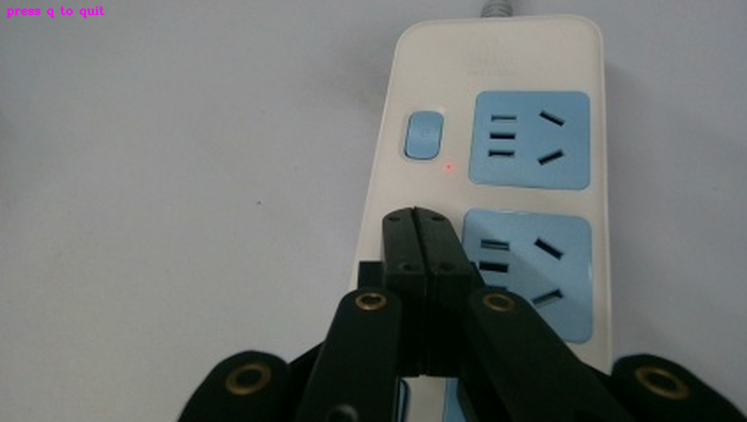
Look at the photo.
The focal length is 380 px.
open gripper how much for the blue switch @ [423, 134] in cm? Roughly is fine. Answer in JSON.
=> {"value_cm": 1}
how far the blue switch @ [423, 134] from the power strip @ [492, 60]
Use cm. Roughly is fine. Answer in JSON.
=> {"value_cm": 4}
